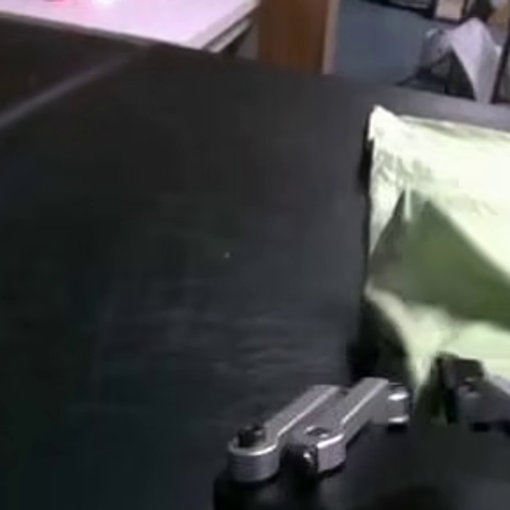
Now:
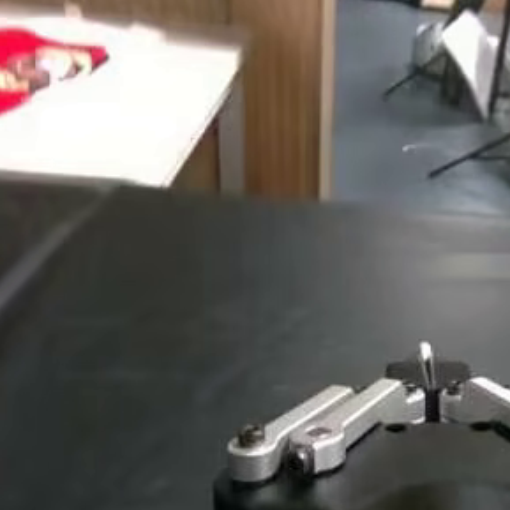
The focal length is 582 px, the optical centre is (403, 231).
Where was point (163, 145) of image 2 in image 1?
[192, 34]
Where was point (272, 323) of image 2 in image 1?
[268, 116]
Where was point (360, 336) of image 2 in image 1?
[331, 131]
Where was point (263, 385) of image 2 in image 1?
[258, 138]
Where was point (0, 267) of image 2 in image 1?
[74, 67]
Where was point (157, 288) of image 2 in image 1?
[187, 91]
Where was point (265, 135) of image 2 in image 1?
hidden
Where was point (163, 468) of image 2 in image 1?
[188, 157]
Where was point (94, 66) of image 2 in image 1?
out of view
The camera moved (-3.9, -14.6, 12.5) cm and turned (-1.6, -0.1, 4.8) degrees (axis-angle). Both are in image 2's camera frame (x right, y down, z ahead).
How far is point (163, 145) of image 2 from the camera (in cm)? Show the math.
In image 1: (192, 34)
Lens distortion: small
Corrected for the turn = (192, 34) rotated by (1.6, 0.1, -4.8) degrees = (175, 34)
Parallax in y = 34 - 145 = -111 px
Pixels from centre = 34 - 231 = -197 px
Depth = (focal length * move down - pixels from centre * move ahead) / parallax = (582 * (-14.6) - (-197) * 12.5) / (-111) = (-8497.2 - (-2462.5)) / (-111) = -6034.7 / (-111) = 54.4 cm
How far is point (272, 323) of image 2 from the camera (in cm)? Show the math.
In image 1: (268, 116)
Lens distortion: small
Corrected for the turn = (268, 116) rotated by (1.6, 0.1, -4.8) degrees = (258, 111)
Parallax in y = 111 - 323 = -212 px
Pixels from centre = 111 - 231 = -120 px
Depth = (focal length * move down - pixels from centre * move ahead) / parallax = (582 * (-14.6) - (-120) * 12.5) / (-212) = (-8497.2 - (-1500)) / (-212) = -6997.2 / (-212) = 33.0 cm
